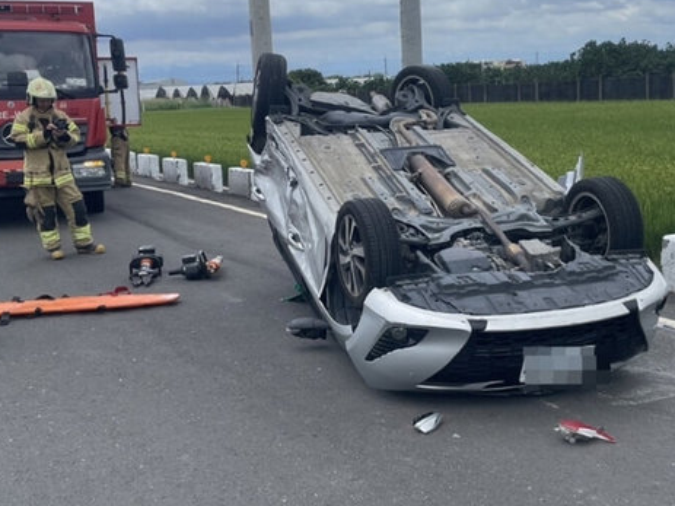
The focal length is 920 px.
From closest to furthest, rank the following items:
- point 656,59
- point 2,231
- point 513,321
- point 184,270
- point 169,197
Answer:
point 513,321 < point 184,270 < point 2,231 < point 169,197 < point 656,59

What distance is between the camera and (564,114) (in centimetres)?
3553

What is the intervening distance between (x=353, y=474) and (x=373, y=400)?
94cm

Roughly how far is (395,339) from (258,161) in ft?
11.0

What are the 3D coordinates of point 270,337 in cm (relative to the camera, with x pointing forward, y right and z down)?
(640, -45, 58)

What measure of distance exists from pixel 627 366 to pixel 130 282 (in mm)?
4818

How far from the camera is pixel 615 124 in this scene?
85.6 ft

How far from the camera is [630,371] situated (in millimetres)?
5284

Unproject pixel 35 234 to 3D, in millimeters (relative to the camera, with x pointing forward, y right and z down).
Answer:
(11671, -3694, -241)

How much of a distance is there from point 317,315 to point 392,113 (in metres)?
2.04

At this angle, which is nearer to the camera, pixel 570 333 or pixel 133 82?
pixel 570 333

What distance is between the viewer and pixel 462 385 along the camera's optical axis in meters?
4.68

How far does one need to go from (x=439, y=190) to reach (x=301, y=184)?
944 mm

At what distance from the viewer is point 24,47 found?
12.1 metres

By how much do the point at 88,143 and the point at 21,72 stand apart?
3.92 ft

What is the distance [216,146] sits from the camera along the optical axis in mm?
23438

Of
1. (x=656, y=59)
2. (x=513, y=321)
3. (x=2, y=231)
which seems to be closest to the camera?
(x=513, y=321)

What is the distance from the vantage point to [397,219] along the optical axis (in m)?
5.68

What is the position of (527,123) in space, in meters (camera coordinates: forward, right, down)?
(30.17, 6.30, -4.31)

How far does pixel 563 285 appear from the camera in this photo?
4.74 metres

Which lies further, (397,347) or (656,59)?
(656,59)

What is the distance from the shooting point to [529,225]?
5.61 m
